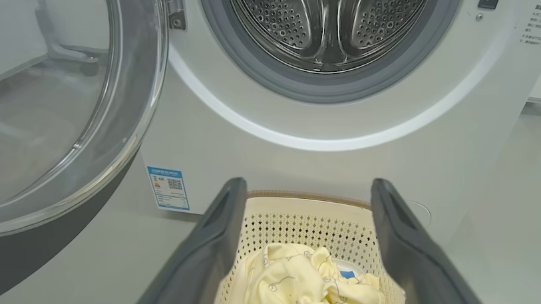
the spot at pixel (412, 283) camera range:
3 inches
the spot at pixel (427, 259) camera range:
3 inches
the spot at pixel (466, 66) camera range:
16 inches
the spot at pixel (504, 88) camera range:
16 inches
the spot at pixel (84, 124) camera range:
14 inches
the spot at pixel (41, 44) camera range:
11 inches
